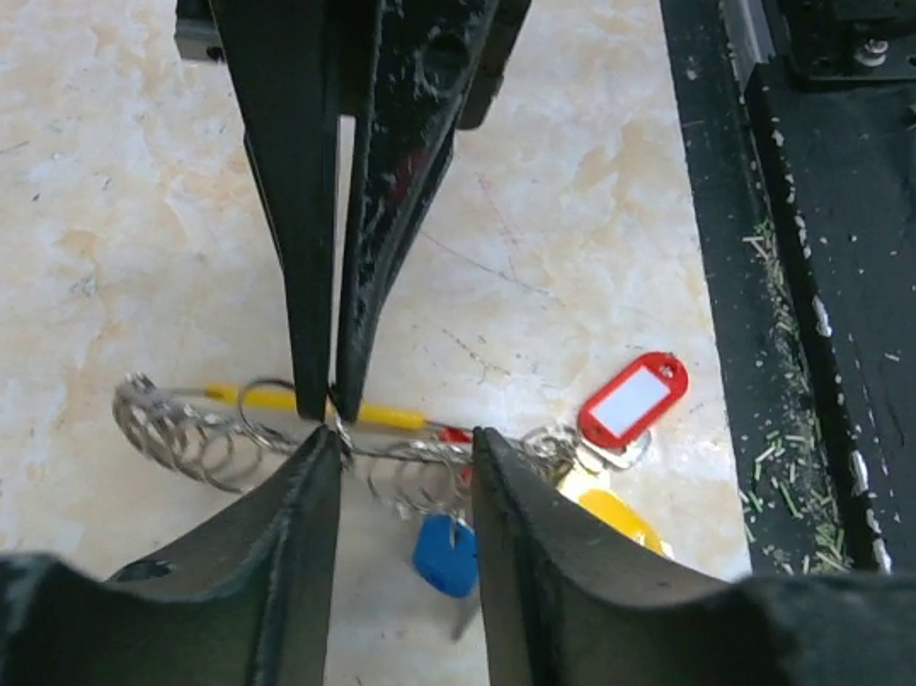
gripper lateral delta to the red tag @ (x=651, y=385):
right 9 cm
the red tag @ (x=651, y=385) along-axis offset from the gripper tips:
8 cm
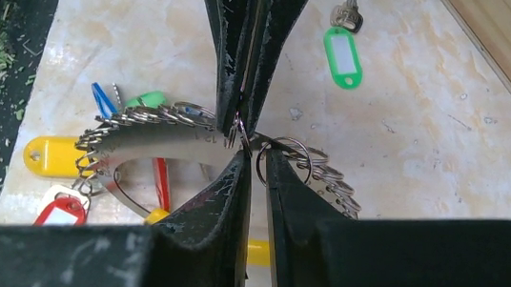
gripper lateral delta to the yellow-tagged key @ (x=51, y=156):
left 12 cm
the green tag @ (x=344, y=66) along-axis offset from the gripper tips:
11 cm
